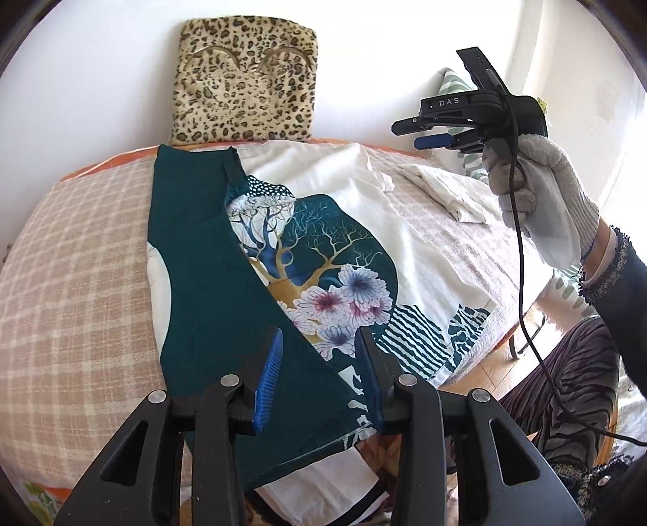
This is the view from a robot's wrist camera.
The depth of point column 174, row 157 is 391 millimetres.
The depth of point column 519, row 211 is 159 millimetres.
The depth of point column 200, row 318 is 188 millimetres.
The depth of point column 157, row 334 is 167 millimetres.
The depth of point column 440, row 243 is 347 millimetres.
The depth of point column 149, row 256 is 222 millimetres.
